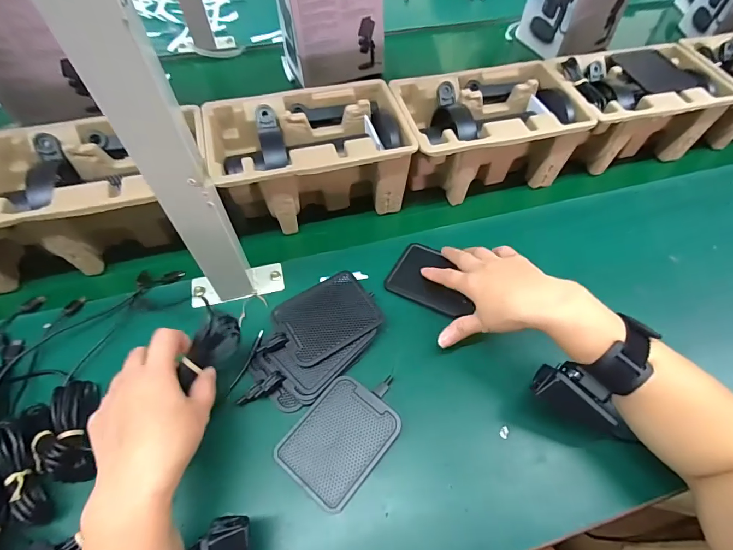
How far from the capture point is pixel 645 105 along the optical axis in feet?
1.609

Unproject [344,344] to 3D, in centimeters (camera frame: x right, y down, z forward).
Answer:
(-2.1, 7.1, 38.3)

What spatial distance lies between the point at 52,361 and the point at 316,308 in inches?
10.26

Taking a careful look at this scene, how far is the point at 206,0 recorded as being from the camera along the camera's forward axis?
83.5 centimetres

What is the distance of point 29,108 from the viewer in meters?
0.597

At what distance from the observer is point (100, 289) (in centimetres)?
47.6

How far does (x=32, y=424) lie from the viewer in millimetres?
335

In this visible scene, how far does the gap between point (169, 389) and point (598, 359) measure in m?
0.328

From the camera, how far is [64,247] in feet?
1.383

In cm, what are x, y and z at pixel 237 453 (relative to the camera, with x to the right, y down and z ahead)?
(-11.9, 16.7, 35.7)

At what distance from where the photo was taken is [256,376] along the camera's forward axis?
1.237ft

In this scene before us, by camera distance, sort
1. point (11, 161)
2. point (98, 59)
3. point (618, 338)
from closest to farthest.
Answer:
point (98, 59), point (618, 338), point (11, 161)

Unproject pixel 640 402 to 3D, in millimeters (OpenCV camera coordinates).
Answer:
(233, 109, 308)

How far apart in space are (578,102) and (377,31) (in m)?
0.351

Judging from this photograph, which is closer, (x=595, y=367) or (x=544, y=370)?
(x=595, y=367)

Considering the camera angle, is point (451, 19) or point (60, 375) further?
point (451, 19)

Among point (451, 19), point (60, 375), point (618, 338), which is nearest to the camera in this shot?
point (618, 338)

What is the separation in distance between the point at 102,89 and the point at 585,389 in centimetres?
40.5

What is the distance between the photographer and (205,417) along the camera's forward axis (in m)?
0.303

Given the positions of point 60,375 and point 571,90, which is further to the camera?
point 571,90

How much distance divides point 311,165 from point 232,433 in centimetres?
28.0

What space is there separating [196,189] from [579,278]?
485 millimetres

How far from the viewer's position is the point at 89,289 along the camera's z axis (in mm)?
469
